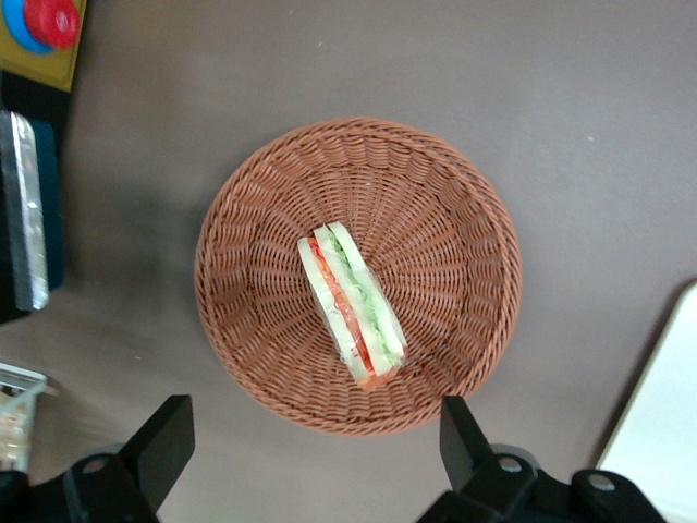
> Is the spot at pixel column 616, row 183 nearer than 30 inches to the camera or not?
Yep
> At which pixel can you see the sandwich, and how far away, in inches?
column 355, row 307, 13.4 inches
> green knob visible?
Nope
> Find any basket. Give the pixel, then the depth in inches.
column 457, row 195, 14.6 inches
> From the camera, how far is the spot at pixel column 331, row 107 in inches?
Approximately 15.7 inches
